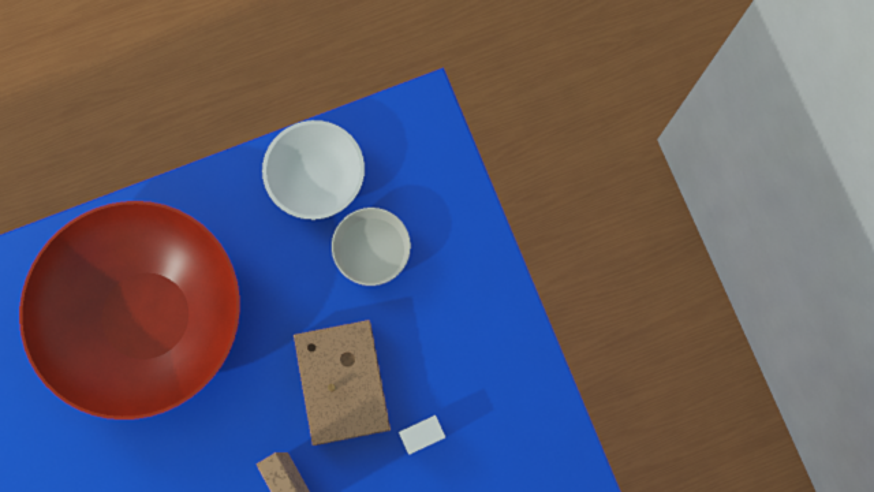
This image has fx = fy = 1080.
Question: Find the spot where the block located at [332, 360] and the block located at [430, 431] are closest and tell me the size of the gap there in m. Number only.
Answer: 0.007

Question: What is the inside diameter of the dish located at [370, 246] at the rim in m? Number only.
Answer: 0.059

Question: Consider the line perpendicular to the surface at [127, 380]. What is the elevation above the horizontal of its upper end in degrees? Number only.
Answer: 57

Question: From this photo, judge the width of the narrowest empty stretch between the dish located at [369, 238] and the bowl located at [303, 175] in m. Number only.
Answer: 0.006

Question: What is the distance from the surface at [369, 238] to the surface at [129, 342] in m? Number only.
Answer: 0.205

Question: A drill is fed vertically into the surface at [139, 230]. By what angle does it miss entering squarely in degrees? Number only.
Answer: 41

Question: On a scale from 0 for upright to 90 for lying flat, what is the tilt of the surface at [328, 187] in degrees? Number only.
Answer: 88

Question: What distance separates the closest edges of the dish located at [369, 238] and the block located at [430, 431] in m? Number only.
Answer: 0.109

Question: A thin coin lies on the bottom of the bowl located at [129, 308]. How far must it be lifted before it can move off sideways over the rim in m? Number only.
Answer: 0.045

